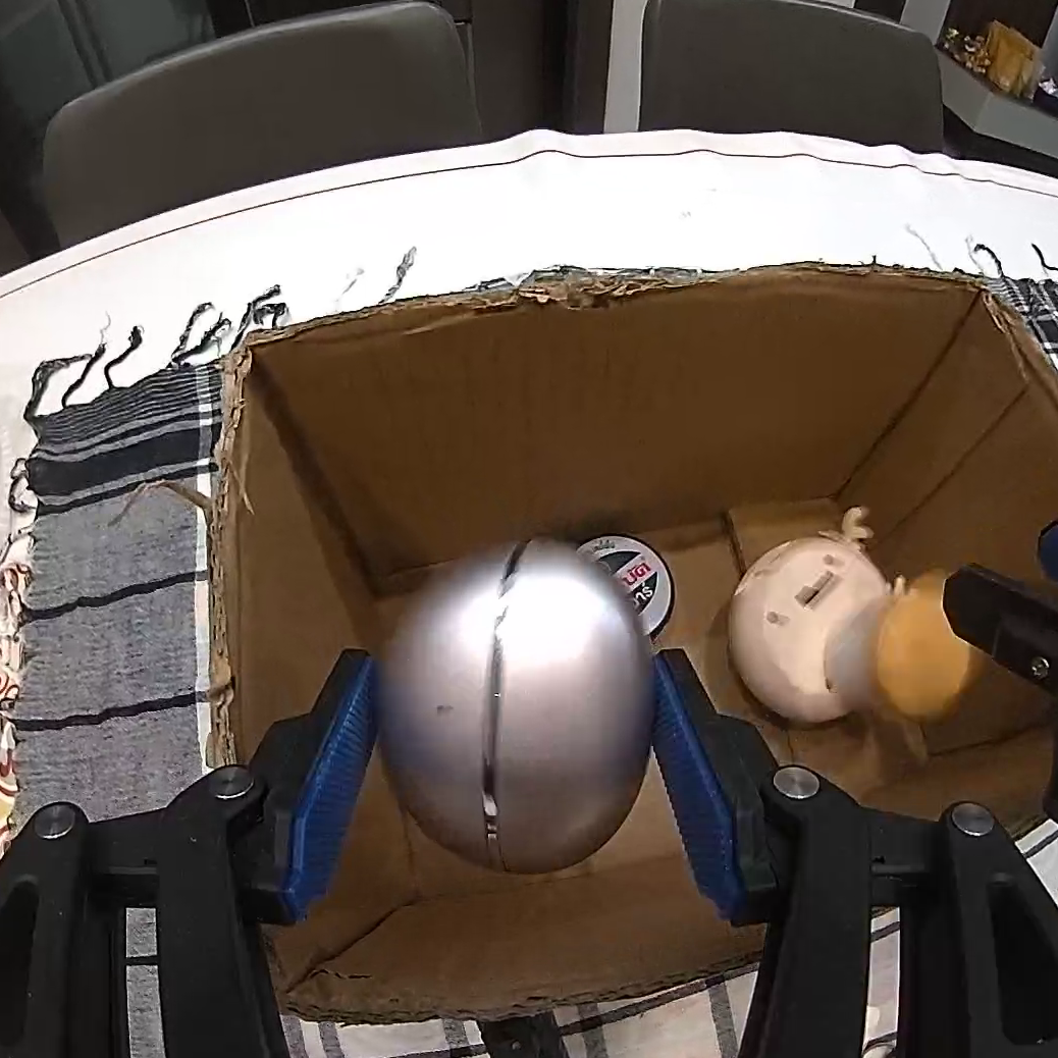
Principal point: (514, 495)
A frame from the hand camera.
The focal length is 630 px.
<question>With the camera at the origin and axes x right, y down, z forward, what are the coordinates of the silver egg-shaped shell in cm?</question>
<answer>(0.0, 3.1, 9.7)</answer>
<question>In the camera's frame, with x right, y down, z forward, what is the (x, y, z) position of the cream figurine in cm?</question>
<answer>(10.4, 4.4, 20.6)</answer>
